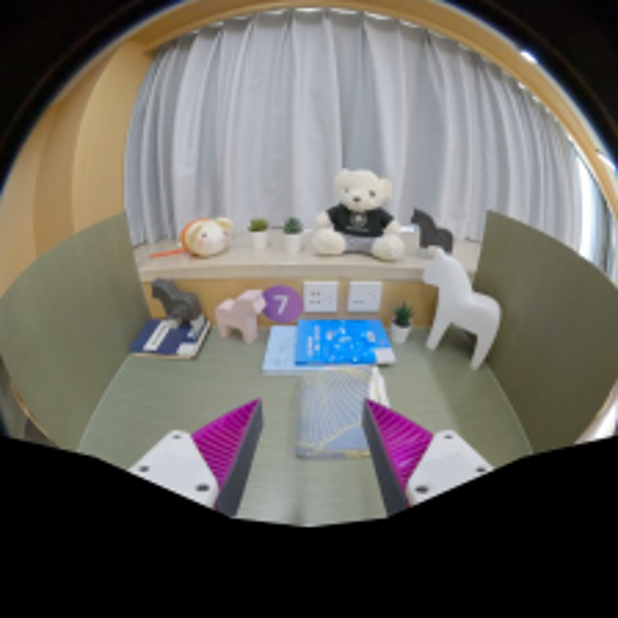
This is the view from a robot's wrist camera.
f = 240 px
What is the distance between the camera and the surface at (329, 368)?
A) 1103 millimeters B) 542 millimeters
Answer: B
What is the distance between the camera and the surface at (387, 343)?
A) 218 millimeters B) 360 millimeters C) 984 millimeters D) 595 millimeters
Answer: D
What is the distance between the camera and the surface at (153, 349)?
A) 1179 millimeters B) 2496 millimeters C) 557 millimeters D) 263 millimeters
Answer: C
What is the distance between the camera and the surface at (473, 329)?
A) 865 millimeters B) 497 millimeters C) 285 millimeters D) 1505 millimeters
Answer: B
